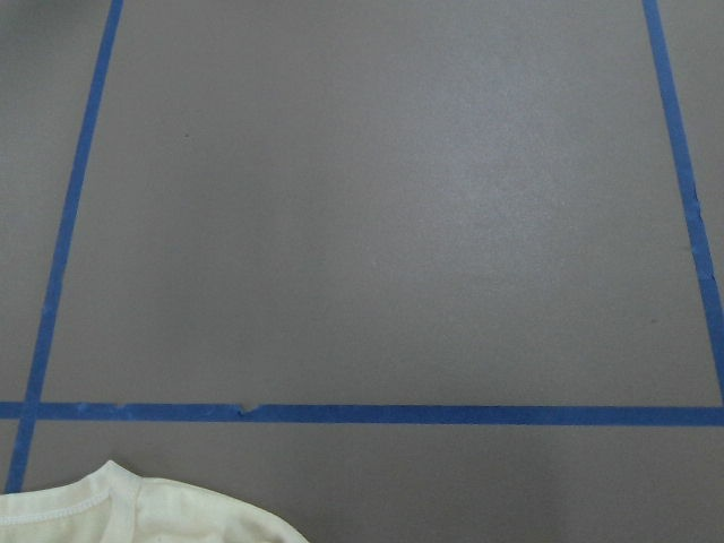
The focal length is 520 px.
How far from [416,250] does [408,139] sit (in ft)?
0.261

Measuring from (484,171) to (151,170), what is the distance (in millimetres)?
223

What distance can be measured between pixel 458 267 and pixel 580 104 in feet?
0.465

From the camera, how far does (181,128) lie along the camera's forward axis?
1.197 feet

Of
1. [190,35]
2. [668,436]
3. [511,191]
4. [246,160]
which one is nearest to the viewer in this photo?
[668,436]

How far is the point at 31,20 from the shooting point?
1.350 ft

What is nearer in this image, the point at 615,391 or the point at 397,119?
the point at 615,391

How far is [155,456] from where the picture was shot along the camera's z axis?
0.957ft

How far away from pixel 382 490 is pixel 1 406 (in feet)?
0.753

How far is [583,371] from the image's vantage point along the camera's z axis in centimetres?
28.9

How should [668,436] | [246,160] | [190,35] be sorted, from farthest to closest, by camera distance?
1. [190,35]
2. [246,160]
3. [668,436]

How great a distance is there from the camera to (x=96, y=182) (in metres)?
0.356

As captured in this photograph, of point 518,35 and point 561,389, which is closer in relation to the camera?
point 561,389

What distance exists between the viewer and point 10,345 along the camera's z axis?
321 mm

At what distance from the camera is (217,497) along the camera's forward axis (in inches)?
10.98

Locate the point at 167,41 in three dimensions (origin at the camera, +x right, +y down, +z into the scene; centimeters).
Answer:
(-14.7, -17.2, 39.3)

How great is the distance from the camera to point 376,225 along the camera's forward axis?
1.078 feet

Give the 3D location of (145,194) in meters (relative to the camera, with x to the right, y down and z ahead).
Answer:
(-0.146, -0.051, 0.349)

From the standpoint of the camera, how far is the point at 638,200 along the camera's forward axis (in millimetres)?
320

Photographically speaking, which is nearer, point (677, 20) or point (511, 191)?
point (511, 191)

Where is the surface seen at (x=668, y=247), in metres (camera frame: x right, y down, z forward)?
(0.180, -0.013, 0.309)

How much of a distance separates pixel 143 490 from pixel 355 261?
174mm

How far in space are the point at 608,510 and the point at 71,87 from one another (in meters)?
0.443
